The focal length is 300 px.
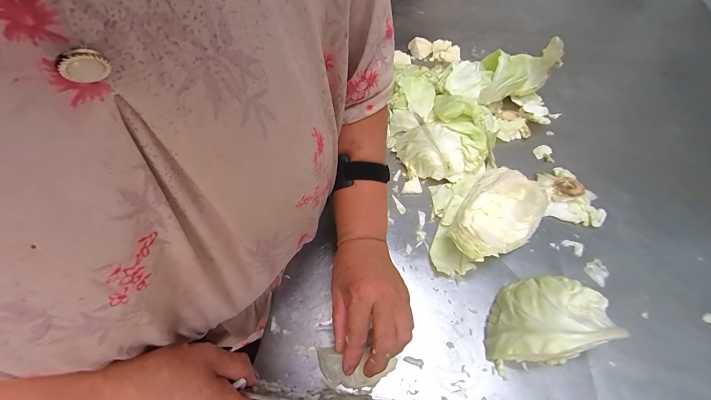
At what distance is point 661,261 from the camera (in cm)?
41.7

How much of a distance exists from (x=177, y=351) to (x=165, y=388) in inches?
0.91

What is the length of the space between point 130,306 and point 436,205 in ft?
1.224

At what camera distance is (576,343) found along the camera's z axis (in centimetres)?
28.9

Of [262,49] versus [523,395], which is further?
[523,395]

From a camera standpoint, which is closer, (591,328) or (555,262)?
(591,328)

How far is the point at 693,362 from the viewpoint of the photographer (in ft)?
1.116

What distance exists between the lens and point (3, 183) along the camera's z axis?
0.109 m

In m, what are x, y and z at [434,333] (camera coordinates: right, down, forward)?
(0.093, 0.157, 0.357)

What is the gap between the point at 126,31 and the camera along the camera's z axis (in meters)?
0.110

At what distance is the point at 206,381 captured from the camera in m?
0.221

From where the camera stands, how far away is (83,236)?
5.18 inches

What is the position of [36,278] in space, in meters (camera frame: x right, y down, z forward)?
(-0.136, 0.034, 0.130)

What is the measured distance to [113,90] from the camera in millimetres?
116

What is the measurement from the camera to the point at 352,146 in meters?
0.328

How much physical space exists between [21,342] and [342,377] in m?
0.252

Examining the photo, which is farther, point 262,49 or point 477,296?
point 477,296

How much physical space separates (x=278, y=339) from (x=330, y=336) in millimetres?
60

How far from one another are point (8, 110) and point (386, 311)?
0.879 ft

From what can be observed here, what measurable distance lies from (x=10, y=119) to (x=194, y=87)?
0.060m

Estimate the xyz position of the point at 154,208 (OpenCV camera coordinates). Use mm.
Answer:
(-101, 4, 153)

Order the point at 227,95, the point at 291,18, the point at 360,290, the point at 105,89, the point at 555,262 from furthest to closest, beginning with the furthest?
1. the point at 555,262
2. the point at 360,290
3. the point at 291,18
4. the point at 227,95
5. the point at 105,89

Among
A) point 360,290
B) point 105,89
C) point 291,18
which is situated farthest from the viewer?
point 360,290
